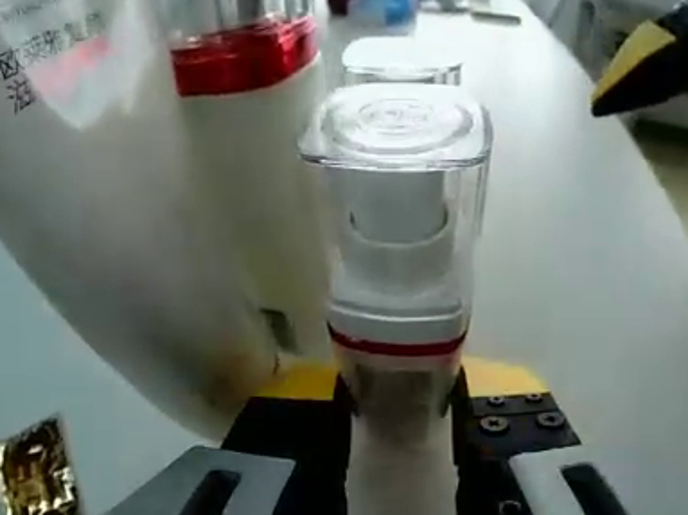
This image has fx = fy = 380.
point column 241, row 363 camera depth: 99 mm
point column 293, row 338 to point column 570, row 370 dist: 116 mm
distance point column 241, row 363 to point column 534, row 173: 235 mm
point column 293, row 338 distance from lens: 138 mm
